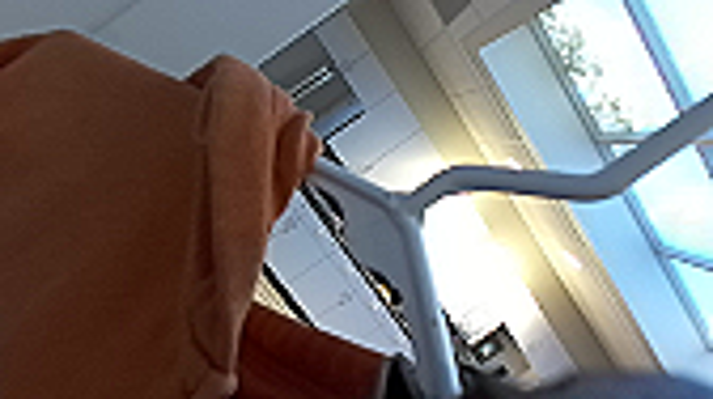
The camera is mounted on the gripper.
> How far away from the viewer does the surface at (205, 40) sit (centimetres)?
31.7
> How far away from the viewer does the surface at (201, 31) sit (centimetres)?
31.3
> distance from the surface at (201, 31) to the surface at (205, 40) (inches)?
0.3
